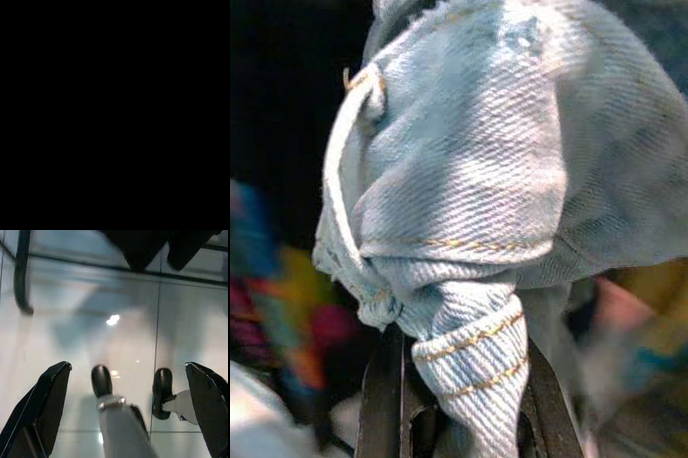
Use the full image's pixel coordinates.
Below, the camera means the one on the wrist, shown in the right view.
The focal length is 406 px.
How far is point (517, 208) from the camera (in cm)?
6.2
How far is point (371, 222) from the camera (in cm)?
7.0
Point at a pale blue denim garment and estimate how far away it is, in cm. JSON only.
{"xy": [492, 194], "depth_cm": 6.1}
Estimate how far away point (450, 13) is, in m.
0.064
